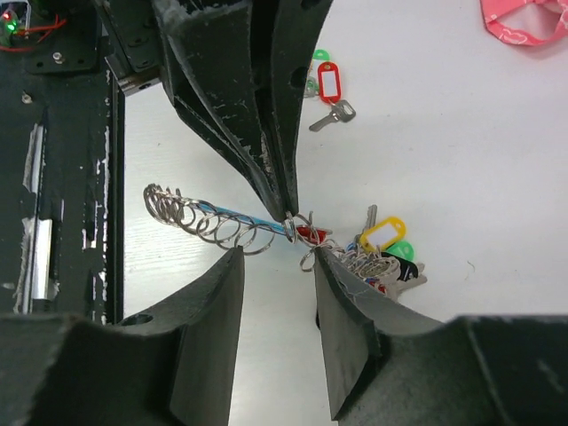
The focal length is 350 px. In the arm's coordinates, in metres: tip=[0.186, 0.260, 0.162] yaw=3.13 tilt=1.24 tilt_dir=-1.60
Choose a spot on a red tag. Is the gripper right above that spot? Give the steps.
Red tag: pixel (328, 71)
Spot straight below the gripper: (268, 295)
Offset right in the image ≈ 0.059 m
Offset up in the image ≈ 0.231 m
Image right, in the arm's axes = (cos(yaw), sin(yaw)) = (cos(3.13), sin(3.13)) = (-1.000, 0.012)
Image up, in the arm's axes = (-sin(yaw), cos(yaw)) = (-0.012, -1.000)
Move = offset right * image right + offset up * image up = 0.059 * (-1.000, 0.012) + 0.231 * (-0.012, -1.000) = (-0.062, -0.230) m
Goal = tip + move = (0.186, 0.260) + (-0.062, -0.230) = (0.124, 0.030) m
Distance to move = sqrt((-0.062)^2 + (-0.230)^2) = 0.238 m
Lined up (within 0.02 m)? 0.238 >= 0.02, so no
